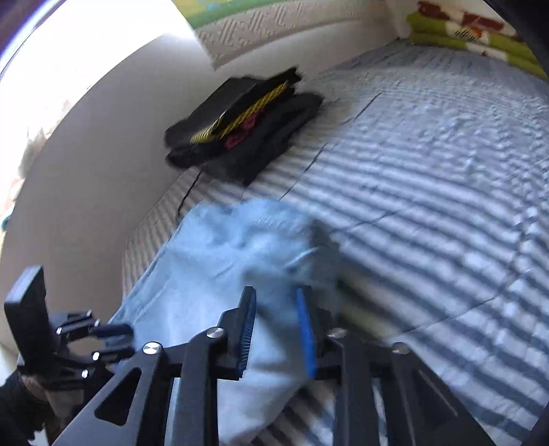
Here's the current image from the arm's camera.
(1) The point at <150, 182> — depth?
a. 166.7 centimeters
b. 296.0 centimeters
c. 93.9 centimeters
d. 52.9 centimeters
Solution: d. 52.9 centimeters
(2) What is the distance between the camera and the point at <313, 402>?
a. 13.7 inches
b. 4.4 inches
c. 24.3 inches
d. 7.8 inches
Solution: b. 4.4 inches
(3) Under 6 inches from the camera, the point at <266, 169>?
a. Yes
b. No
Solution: b. No
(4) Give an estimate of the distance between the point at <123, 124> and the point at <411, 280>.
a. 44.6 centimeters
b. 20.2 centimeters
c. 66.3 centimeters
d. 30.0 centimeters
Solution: c. 66.3 centimeters
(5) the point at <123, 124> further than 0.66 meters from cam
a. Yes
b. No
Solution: b. No
